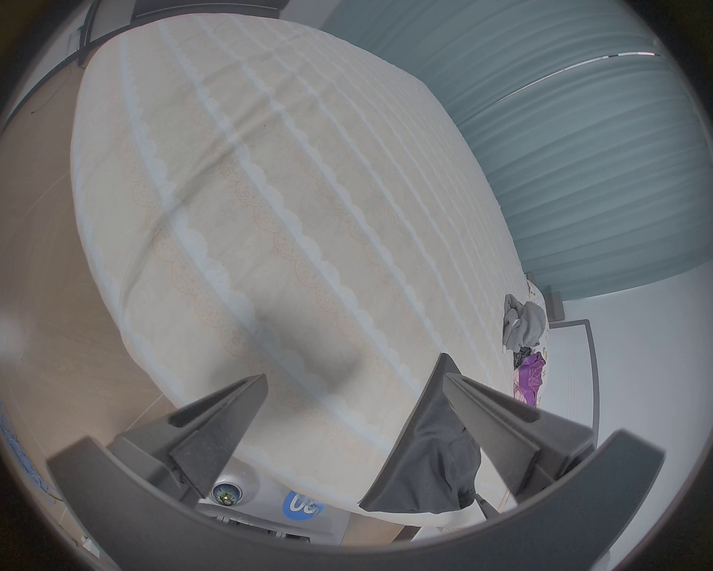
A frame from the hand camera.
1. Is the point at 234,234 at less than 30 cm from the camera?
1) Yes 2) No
1
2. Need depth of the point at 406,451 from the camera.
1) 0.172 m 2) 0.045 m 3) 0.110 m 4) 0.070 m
1
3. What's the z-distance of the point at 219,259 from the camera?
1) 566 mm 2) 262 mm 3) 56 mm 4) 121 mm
4
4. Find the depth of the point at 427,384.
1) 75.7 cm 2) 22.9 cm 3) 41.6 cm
2
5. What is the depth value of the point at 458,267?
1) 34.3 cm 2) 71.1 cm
1
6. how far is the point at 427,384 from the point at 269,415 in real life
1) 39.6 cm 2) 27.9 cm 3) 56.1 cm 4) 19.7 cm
4
